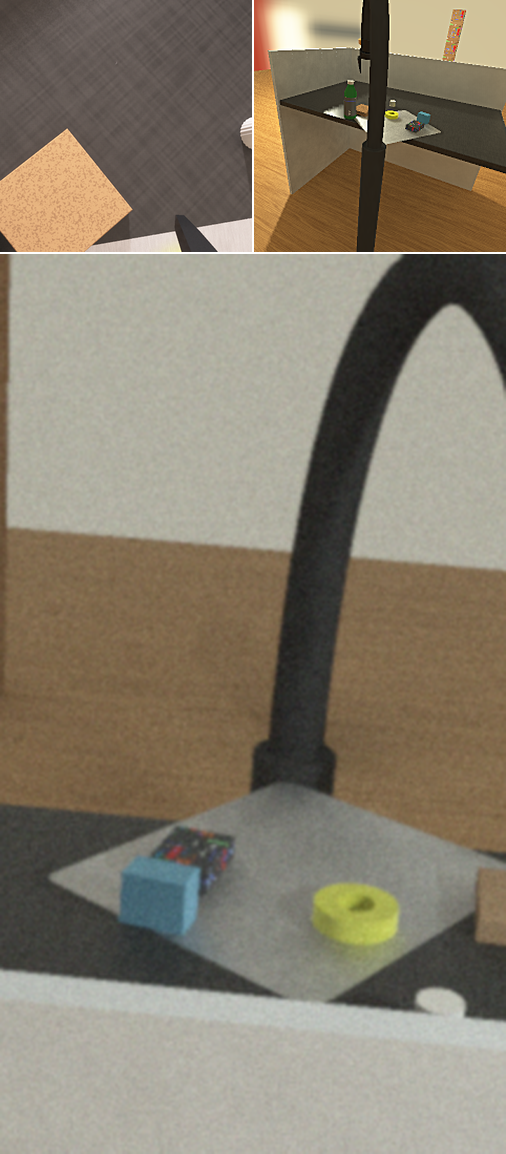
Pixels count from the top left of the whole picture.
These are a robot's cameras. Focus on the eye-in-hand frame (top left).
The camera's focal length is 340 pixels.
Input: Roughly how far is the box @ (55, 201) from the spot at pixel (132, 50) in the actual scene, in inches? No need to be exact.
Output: 7 inches
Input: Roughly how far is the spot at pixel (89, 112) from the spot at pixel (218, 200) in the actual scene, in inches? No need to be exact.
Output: 6 inches
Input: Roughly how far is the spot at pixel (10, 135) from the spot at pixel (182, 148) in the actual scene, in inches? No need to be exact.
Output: 7 inches
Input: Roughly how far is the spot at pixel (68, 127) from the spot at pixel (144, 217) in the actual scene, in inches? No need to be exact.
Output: 4 inches
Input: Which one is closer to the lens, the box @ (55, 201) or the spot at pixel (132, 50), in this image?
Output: the box @ (55, 201)
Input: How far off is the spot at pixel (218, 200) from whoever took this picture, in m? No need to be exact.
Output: 0.35 meters
